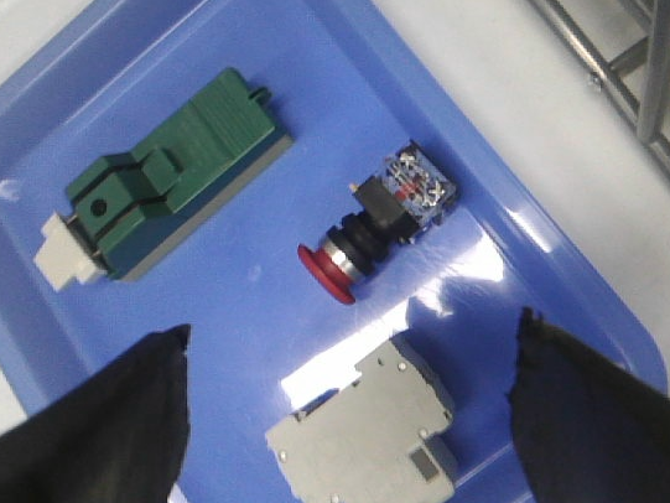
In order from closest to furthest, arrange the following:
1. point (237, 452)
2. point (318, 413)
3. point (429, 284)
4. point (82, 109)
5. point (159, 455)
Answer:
1. point (159, 455)
2. point (318, 413)
3. point (429, 284)
4. point (237, 452)
5. point (82, 109)

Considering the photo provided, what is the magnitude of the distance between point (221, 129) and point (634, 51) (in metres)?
0.197

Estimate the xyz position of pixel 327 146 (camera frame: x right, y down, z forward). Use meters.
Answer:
(-0.004, -0.056, 0.320)

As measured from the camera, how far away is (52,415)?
0.080 meters

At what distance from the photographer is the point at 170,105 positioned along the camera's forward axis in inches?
13.39

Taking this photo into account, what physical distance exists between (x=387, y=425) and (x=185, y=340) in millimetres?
172

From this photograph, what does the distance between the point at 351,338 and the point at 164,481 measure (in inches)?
8.22

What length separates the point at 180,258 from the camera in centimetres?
33.8

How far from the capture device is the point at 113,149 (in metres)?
0.347

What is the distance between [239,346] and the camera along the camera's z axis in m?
0.326

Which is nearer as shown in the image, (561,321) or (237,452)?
(561,321)

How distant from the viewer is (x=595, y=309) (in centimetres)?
25.8

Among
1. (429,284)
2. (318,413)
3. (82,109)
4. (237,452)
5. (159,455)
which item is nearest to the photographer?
(159,455)

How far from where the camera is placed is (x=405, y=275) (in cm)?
30.6

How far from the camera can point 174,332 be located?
0.362ft

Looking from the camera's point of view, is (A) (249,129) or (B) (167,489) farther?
(A) (249,129)

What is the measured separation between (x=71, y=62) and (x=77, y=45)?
0.011m

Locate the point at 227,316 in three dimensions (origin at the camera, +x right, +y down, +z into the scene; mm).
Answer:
(-58, 35, 329)

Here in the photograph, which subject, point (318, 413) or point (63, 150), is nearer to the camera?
point (318, 413)

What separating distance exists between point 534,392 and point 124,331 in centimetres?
28.1

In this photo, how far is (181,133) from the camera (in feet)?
1.014

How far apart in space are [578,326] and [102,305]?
25.1 cm

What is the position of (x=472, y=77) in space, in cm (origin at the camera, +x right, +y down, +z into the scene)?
(7.0, -8.9, 30.6)
